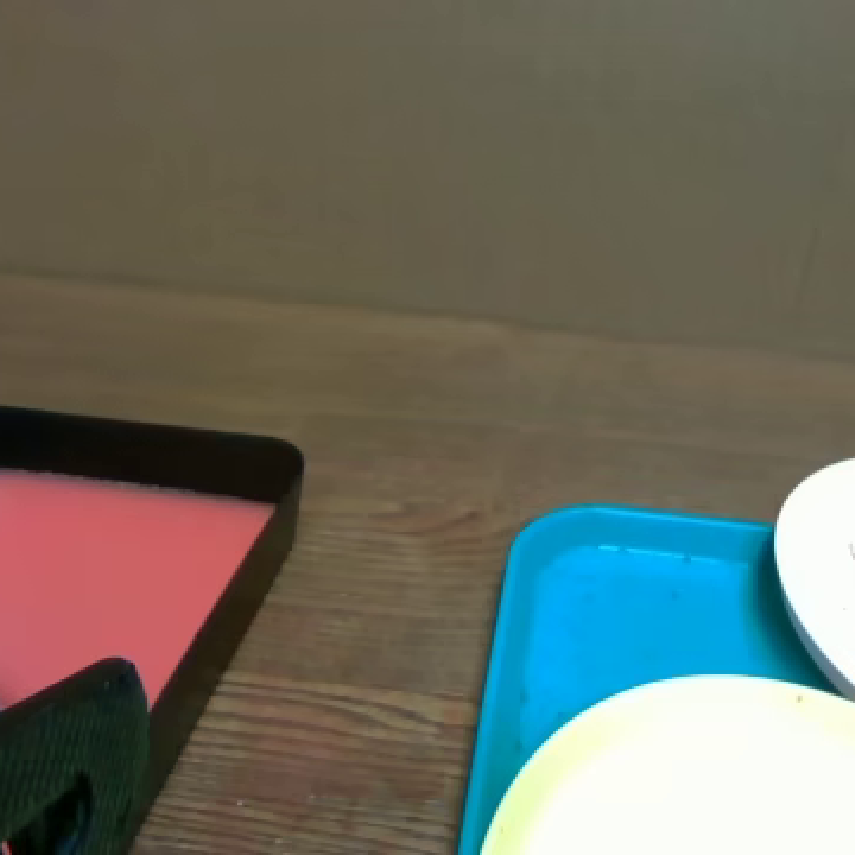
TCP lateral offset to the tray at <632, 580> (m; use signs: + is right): +0.052
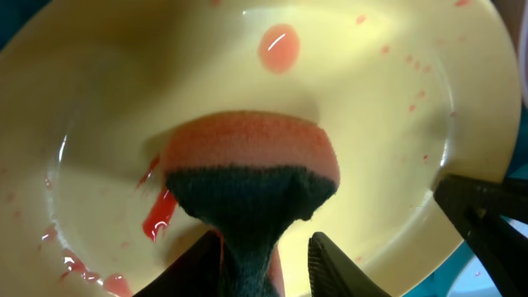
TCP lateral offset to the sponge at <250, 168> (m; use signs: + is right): -0.003
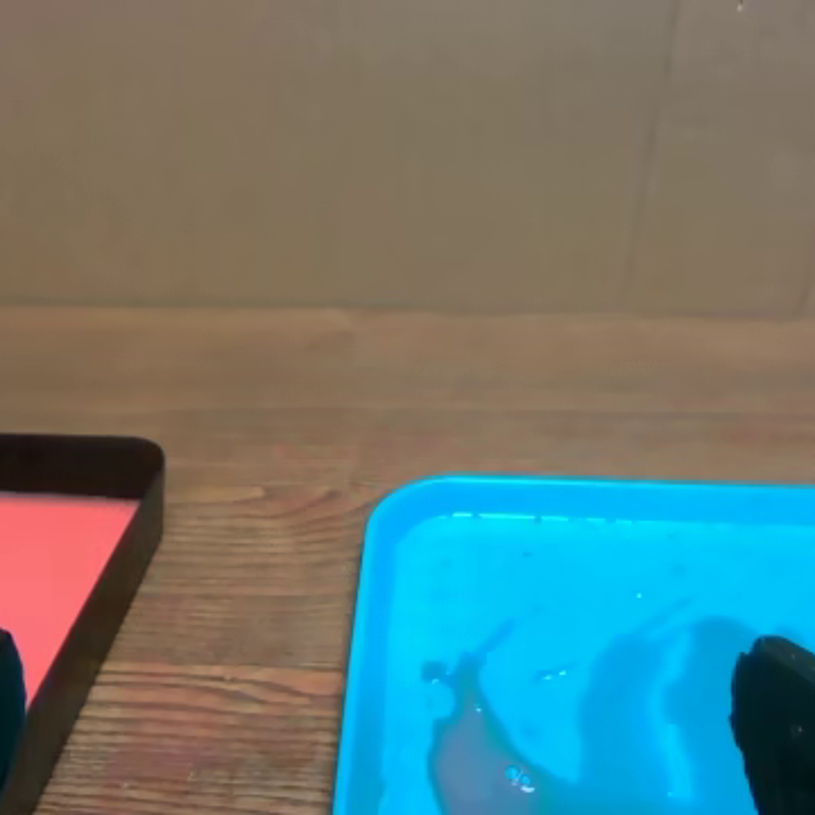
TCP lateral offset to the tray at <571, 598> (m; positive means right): +0.085
